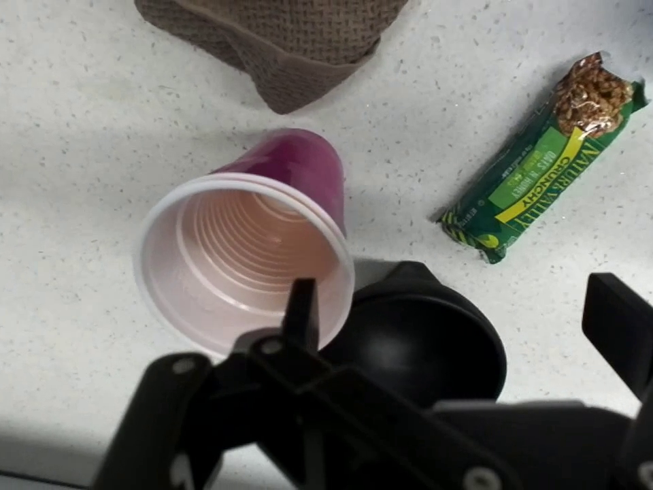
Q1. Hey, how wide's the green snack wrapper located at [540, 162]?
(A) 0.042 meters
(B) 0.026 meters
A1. (A)

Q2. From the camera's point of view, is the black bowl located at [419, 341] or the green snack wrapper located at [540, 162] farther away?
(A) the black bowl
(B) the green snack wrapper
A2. (A)

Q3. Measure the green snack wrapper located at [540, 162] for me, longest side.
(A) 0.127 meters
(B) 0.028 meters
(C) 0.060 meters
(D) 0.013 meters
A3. (A)

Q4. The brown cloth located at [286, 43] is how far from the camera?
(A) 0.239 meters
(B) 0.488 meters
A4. (A)

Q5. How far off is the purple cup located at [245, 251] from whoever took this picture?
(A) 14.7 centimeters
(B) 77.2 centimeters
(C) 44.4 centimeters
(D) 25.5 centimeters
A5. (D)

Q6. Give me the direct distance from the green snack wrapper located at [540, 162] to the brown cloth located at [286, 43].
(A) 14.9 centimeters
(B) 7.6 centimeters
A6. (A)

